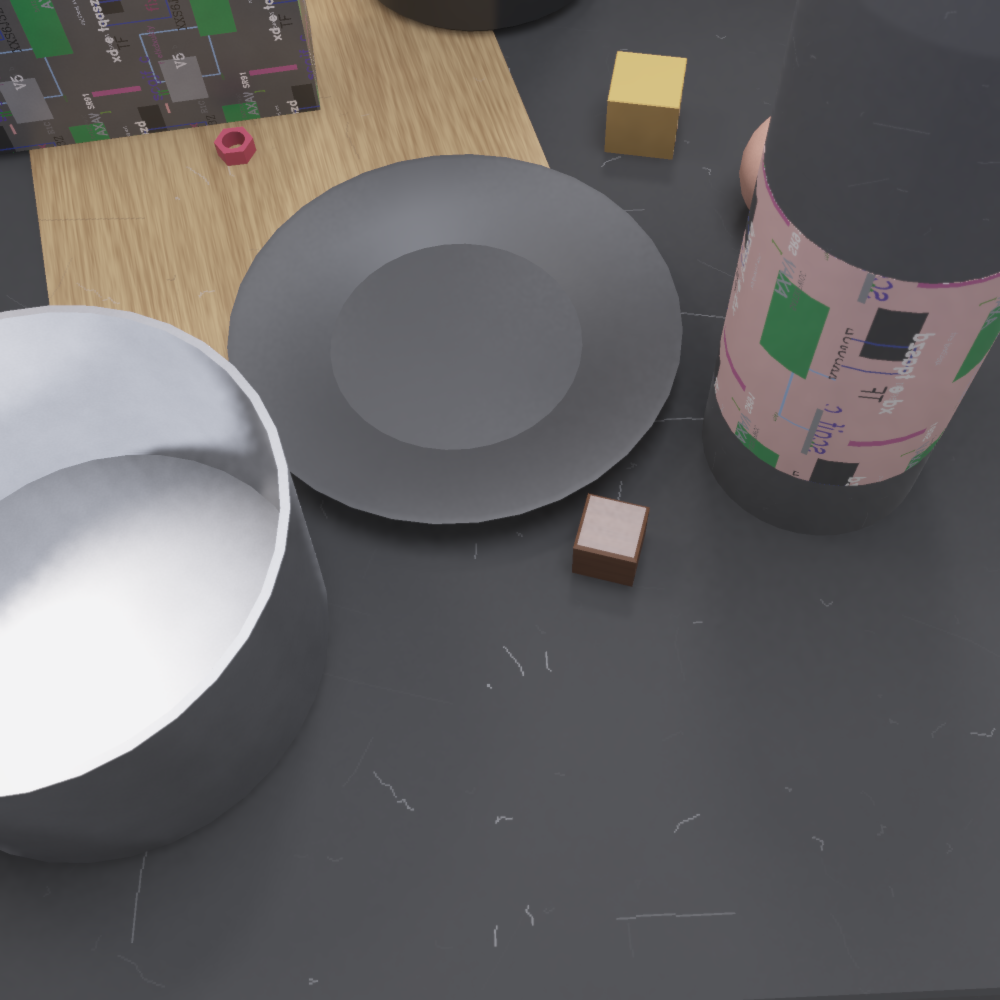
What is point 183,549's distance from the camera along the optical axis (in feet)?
1.528

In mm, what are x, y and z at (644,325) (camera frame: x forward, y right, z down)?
(498, 60, -73)

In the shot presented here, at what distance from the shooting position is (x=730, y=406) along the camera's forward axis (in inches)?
17.24

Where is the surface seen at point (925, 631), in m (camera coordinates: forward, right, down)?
(0.448, 0.159, 0.049)

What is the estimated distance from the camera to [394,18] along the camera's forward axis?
0.612 metres

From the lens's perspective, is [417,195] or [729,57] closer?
[417,195]

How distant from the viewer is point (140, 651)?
1.463ft

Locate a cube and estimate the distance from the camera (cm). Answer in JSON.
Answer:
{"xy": [610, 539], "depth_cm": 44.3}

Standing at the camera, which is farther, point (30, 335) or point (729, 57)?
point (729, 57)

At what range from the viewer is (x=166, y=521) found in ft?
1.548

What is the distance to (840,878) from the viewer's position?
406mm

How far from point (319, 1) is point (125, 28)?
0.129 m

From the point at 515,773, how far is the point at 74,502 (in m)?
0.206

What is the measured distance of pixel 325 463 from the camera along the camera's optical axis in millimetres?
470

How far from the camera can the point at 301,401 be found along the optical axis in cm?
48.9

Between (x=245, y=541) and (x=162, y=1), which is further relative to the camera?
(x=162, y=1)

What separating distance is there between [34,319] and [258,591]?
12.7 centimetres

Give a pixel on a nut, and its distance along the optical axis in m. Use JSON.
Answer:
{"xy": [233, 139], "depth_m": 0.570}

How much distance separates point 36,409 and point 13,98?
18.4 centimetres
